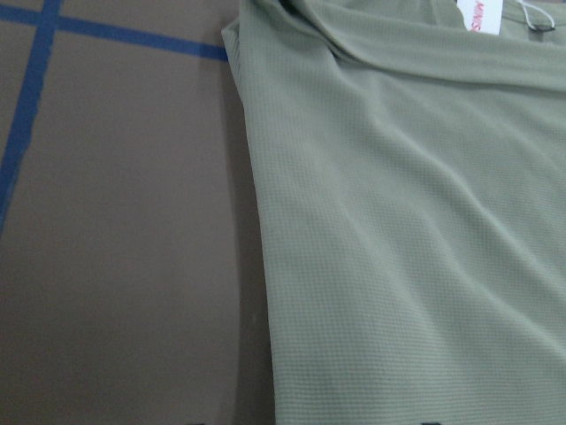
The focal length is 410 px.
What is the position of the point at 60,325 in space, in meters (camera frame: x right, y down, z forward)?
(-0.097, 0.048, 0.179)

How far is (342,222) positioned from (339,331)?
0.196 feet

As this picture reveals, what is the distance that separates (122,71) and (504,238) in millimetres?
245

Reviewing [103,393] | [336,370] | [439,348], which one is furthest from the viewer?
[439,348]

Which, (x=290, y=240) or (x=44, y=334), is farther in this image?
(x=290, y=240)

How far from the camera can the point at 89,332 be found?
0.181 metres

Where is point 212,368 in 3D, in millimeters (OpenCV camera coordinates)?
(-33, 71, 191)

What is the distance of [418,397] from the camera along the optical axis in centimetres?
20.9

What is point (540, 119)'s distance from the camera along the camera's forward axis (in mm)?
303

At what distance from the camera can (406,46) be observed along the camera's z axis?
0.937ft

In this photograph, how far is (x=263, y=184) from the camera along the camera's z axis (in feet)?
0.735

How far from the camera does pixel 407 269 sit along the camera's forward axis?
0.234 meters

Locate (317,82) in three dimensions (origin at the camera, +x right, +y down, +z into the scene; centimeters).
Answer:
(2.1, -8.2, 25.5)

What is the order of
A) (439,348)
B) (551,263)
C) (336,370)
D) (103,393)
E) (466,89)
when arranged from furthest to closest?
(466,89), (551,263), (439,348), (336,370), (103,393)

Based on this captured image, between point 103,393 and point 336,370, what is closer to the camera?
point 103,393

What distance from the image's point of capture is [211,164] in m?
0.221

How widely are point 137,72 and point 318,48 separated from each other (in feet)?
0.371

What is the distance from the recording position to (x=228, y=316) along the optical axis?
0.200 m

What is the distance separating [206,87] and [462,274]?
18.2 cm

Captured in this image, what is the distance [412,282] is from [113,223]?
0.162 metres

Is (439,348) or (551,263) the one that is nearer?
(439,348)

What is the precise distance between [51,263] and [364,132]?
0.604ft

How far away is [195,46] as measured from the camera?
239 millimetres
